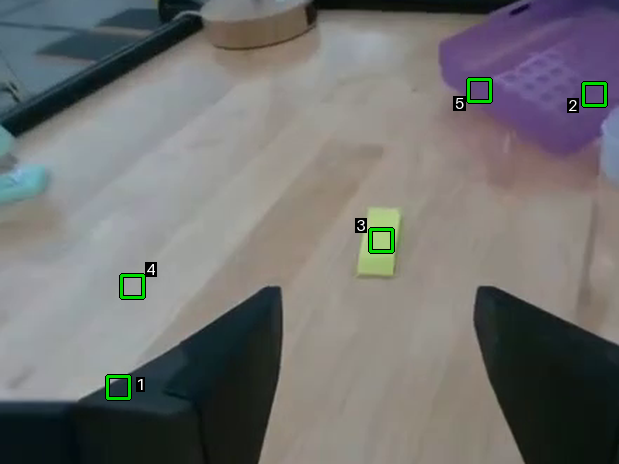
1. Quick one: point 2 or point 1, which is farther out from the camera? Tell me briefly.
Point 2, it's more distant.
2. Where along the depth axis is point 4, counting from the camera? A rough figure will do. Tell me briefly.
About 11 inches from the camera.
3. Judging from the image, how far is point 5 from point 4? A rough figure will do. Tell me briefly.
Just about 11 inches.
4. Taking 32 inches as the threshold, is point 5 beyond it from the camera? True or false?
False.
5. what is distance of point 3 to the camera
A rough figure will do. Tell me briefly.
It's about 10 inches away.
